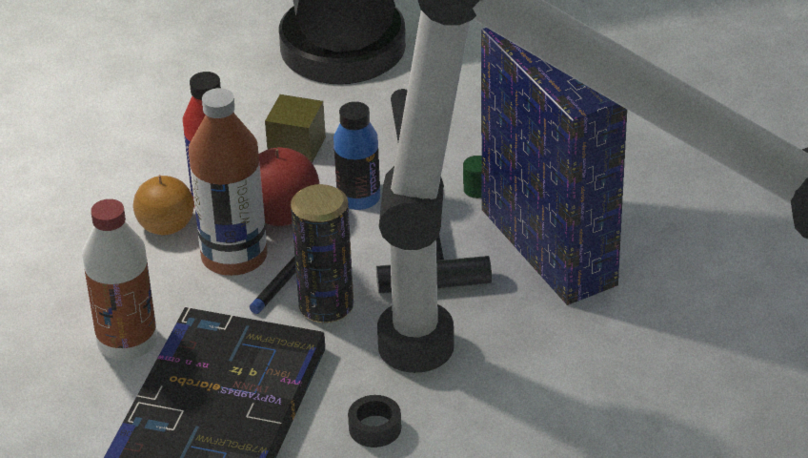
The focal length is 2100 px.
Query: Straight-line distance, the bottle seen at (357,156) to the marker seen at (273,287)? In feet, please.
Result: 0.5
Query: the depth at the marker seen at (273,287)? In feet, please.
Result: 6.7
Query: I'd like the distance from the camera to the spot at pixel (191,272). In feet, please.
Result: 6.8
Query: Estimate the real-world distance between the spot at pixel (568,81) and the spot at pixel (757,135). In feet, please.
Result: 1.0
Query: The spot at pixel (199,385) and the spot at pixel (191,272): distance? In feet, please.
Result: 0.6
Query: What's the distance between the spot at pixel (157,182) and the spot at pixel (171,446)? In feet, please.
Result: 1.1
